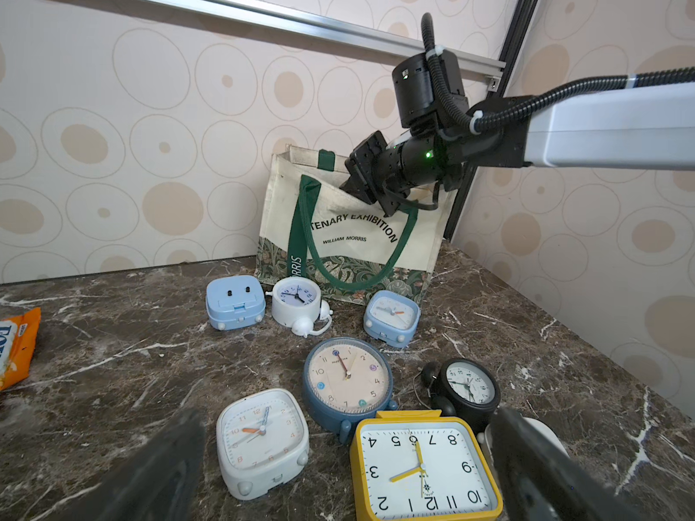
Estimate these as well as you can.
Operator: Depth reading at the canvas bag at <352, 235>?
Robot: 50 cm.
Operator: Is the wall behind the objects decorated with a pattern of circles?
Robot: Yes, it is.
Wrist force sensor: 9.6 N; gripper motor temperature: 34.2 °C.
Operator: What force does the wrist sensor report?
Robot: The wrist force sensor reports 9.6 N.
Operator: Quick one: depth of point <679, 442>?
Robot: 43 cm.
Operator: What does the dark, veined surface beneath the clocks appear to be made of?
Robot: Marble or marble-like stone
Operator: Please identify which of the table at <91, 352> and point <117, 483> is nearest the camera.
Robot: Point <117, 483>.
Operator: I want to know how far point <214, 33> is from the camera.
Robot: 48 cm.
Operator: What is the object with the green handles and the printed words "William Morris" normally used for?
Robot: Carrying personal items or shopping
